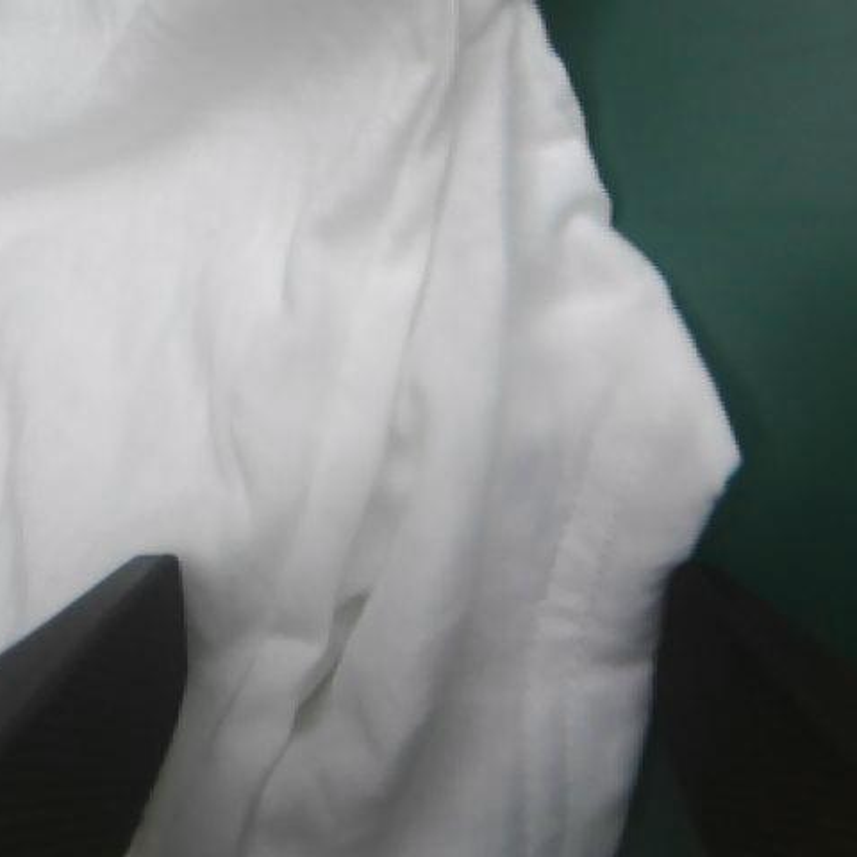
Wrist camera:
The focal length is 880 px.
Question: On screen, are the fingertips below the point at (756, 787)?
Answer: No

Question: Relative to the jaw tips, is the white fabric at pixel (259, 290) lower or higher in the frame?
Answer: Higher

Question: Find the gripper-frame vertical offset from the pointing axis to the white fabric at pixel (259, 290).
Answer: 0.038 m up

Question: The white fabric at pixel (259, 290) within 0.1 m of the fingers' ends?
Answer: Yes

